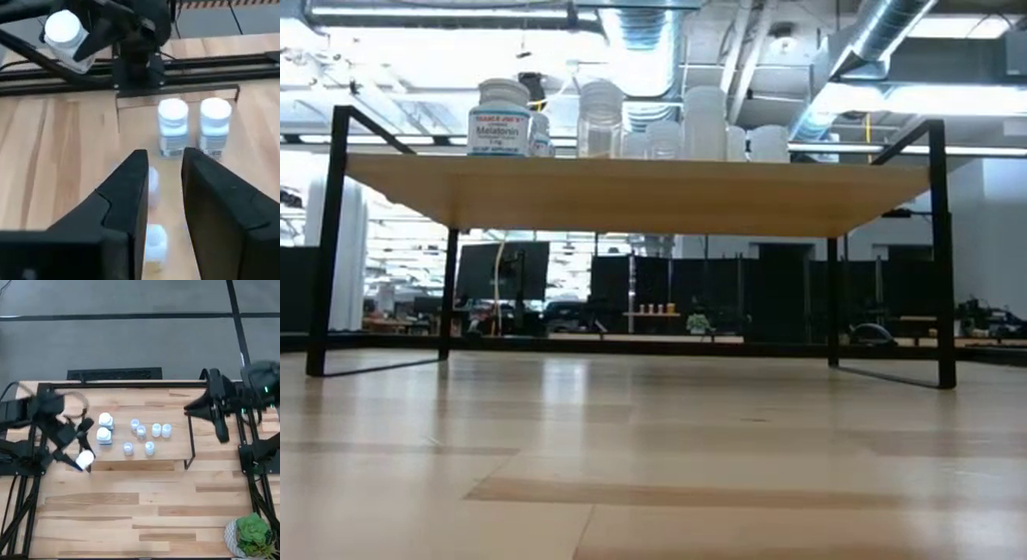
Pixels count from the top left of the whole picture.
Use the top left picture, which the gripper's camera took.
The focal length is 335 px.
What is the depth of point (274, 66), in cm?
82.1
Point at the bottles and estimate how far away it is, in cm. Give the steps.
Location: (182, 125)
Endpoints: (158, 127), (188, 127)
Span in the image = 188 - 158 = 30 px
Actual span ≈ 4.1 cm
Depth = focal length * actual span / span in the image = 335 * 4.1 / 30 = 45.8 cm
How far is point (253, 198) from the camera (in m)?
0.070
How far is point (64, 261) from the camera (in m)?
0.035
